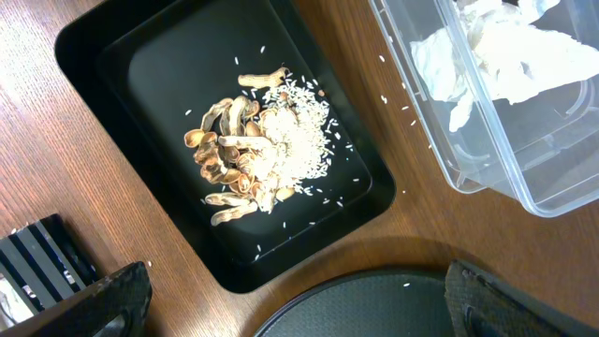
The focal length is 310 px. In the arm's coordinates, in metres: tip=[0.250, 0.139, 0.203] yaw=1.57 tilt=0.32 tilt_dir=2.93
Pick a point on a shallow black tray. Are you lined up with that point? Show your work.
Shallow black tray: at (148, 51)
Spot straight below the gripper: (284, 173)
Offset right in the image ≈ -0.128 m
Offset up in the image ≈ 0.116 m
Image right, in the arm's axes = (cos(yaw), sin(yaw)) = (cos(1.57), sin(1.57)) = (0.001, 1.000)
Image up, in the arm's axes = (-sin(yaw), cos(yaw)) = (-1.000, 0.001)
Move = offset right × image right + offset up × image up = -0.128 × (0.001, 1.000) + 0.116 × (-1.000, 0.001) = (-0.116, -0.128) m
Goal = tip + move = (0.250, 0.139) + (-0.116, -0.128) = (0.134, 0.011) m
Length of the move = √((-0.116)² + (-0.128)²) = 0.173 m
Lined up (within 0.02 m)? 0.173 ≥ 0.02, so no
